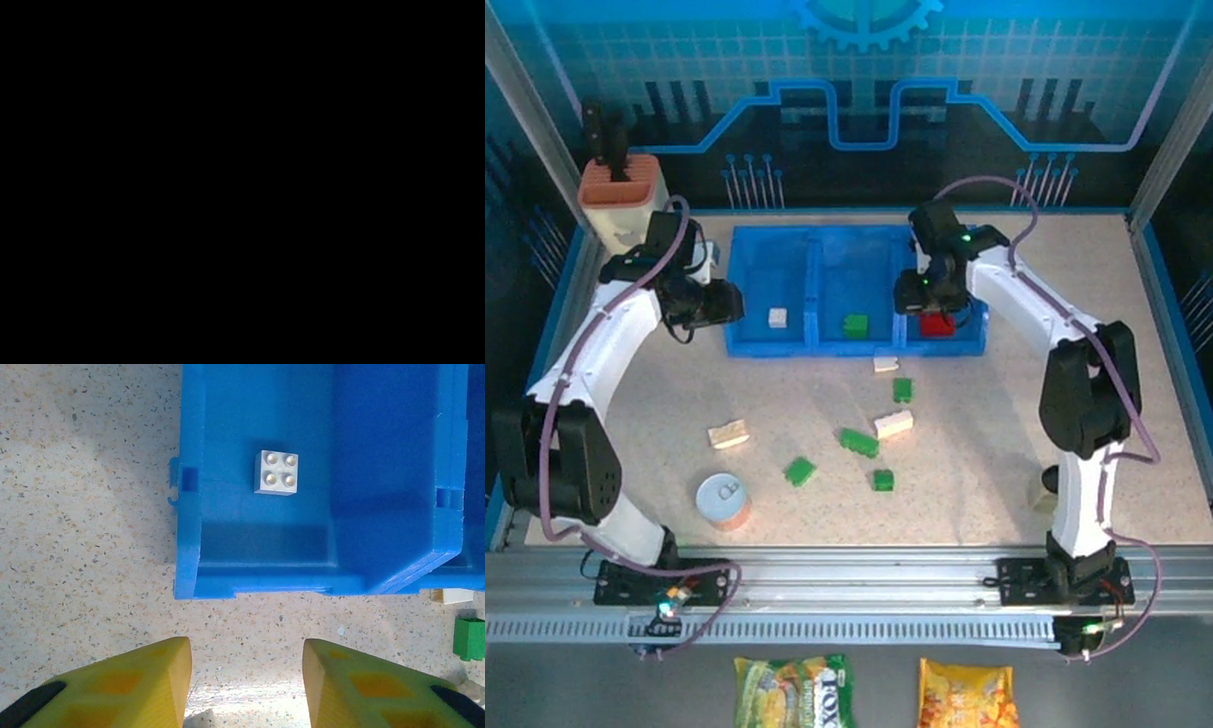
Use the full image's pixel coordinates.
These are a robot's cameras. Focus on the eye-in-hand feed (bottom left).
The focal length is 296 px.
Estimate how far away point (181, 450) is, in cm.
13.6
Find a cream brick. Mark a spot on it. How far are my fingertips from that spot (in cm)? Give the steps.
Where the fingertips would meet: pixel (246, 653), depth ≈ 9.3 cm
Cream brick: pixel (277, 472), depth ≈ 23.7 cm
Forward = object depth - fingertip depth = 23.7 - 9.3 = 14.4 cm
Right of the fingertips ≈ 2.6 cm
Down from the fingertips ≈ -9.3 cm
Distance = √(forward² + right² + down²) = √(14.4² + 2.6² + (-9.3)²) = 17.3 cm
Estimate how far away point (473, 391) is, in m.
0.29
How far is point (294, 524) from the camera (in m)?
0.26
